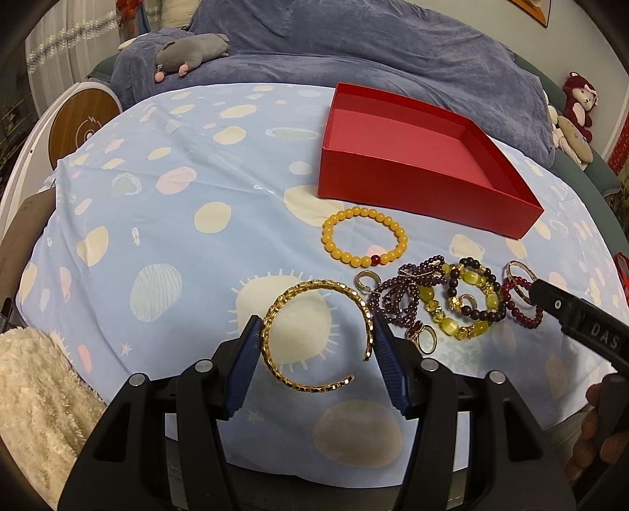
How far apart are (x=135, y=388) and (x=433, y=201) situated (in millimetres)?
231

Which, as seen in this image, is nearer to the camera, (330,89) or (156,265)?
(156,265)

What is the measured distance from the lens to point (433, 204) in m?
0.194

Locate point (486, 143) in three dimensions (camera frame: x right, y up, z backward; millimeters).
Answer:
(259, 170, -269)

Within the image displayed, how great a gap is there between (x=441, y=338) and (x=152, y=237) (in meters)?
0.236

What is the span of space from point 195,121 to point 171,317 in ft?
1.034

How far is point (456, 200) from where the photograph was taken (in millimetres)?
184

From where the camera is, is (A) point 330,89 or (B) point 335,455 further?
(A) point 330,89

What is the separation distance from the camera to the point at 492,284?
169mm

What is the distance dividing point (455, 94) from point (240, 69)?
95.4 cm

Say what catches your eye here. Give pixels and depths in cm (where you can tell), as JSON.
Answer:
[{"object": "yellow bead bracelet", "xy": [363, 235]}, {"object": "red box", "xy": [425, 173], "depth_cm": 16.9}, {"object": "cloth", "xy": [165, 219], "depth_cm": 18.2}, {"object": "gold chain cuff", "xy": [314, 334]}]

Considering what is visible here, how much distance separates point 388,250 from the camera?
182mm

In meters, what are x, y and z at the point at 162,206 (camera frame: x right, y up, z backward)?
(-0.142, 0.045, -0.191)

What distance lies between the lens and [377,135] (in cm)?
29.7

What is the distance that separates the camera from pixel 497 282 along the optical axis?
0.547 ft

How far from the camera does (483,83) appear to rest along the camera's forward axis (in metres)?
0.804

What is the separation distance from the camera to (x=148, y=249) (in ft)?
0.534

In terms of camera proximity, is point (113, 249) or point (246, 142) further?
point (246, 142)
